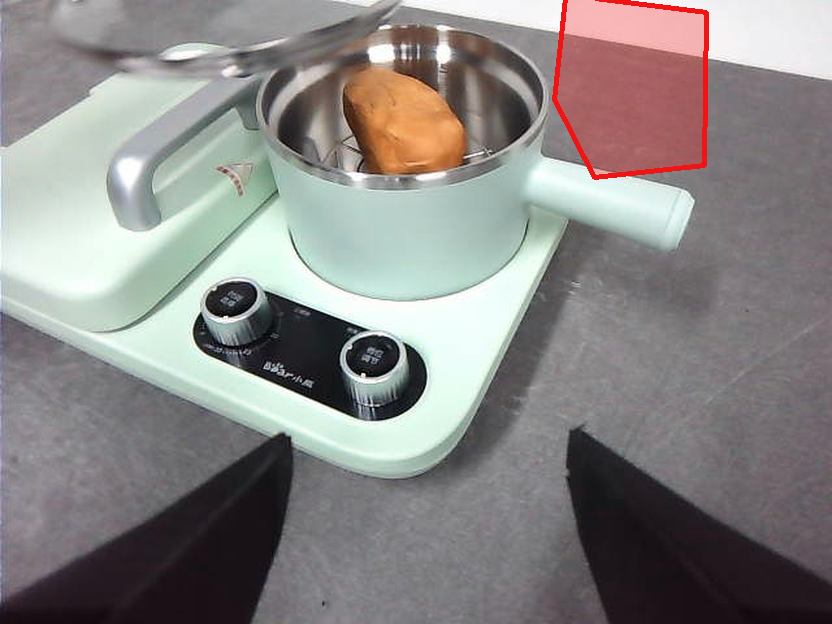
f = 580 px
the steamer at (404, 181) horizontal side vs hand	Left
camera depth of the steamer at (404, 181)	11 inches
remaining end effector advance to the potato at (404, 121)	9 inches
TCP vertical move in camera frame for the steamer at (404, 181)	Up
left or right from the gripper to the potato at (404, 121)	Left
